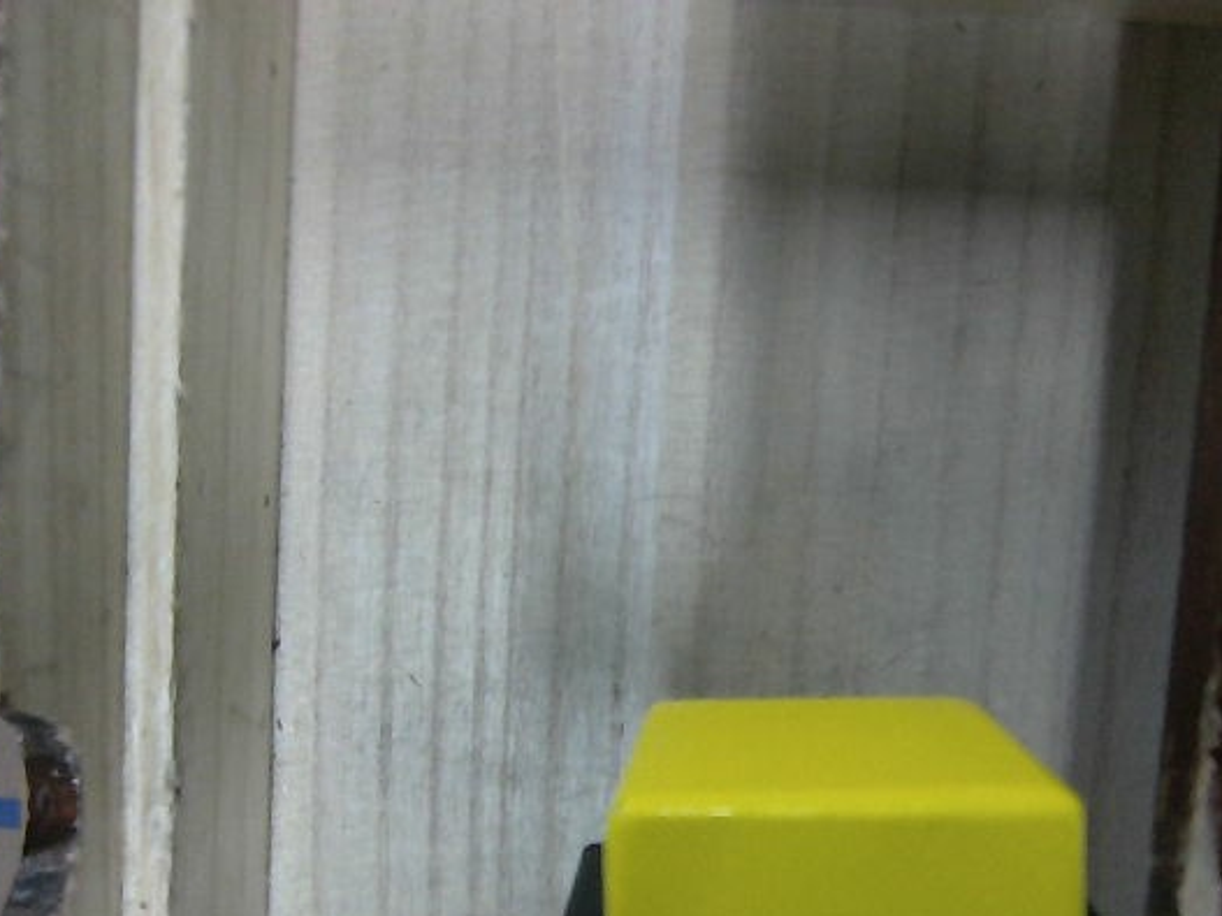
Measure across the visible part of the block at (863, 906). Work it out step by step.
Real size ≈ 5.1 cm
Edge pixels: (606, 906), (1084, 906)
Size in the image = 1084 − 606 = 478 px
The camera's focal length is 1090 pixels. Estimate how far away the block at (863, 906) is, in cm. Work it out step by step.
Depth = focal length × real size / size in the image = 1090 × 5.1 / 478 = 11.6 cm
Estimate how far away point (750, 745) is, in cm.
13.7
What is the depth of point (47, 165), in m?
0.15
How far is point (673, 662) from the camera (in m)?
0.22
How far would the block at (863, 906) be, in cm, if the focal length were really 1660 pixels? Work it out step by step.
Depth = focal length × real size / size in the image = 1660 × 5.1 / 478 = 17.7 cm
